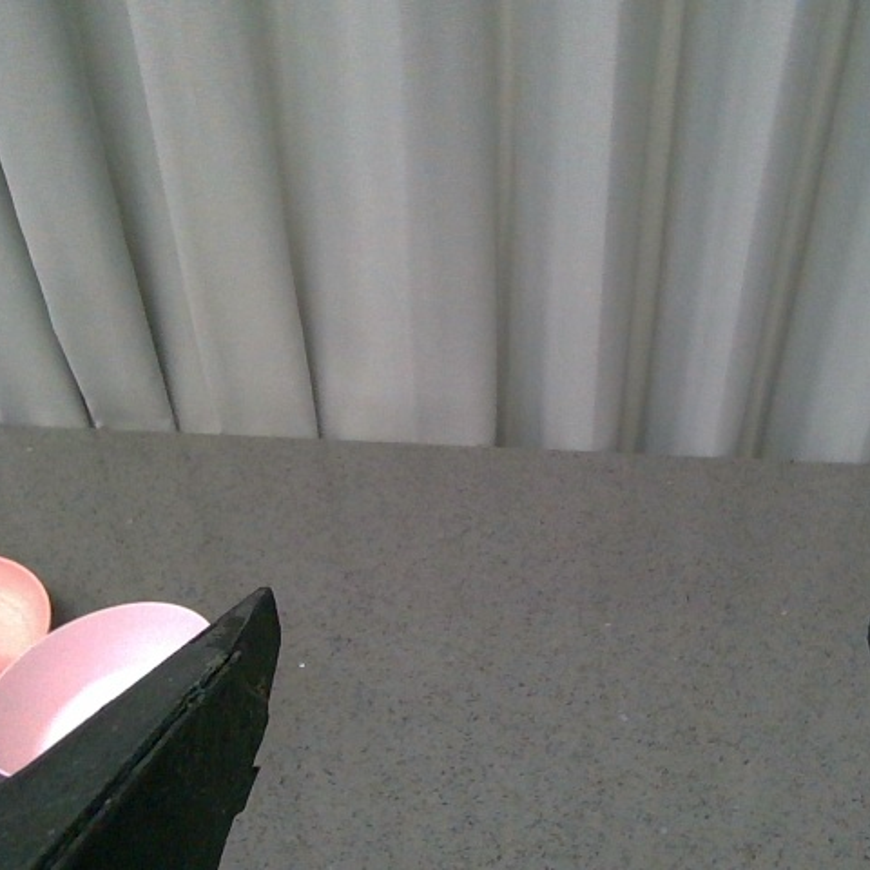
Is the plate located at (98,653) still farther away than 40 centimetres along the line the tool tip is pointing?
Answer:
nope
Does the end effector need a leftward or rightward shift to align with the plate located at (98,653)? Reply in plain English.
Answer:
I'd say left.
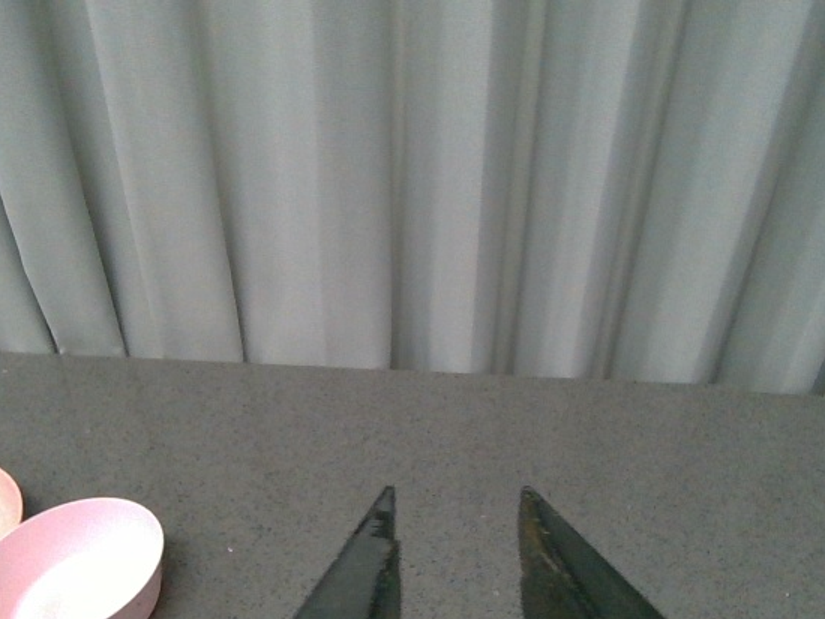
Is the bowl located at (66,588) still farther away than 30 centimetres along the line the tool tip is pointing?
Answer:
nope
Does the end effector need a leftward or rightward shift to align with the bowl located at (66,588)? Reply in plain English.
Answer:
I'd say left.
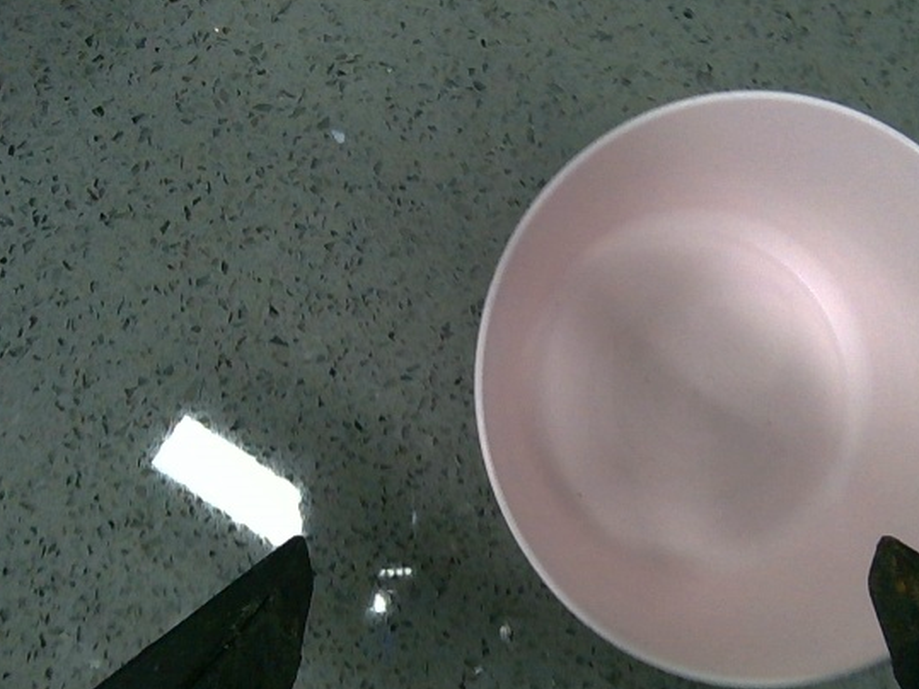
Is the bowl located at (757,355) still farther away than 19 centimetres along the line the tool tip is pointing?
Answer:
nope
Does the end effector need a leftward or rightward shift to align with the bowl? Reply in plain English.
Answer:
I'd say right.
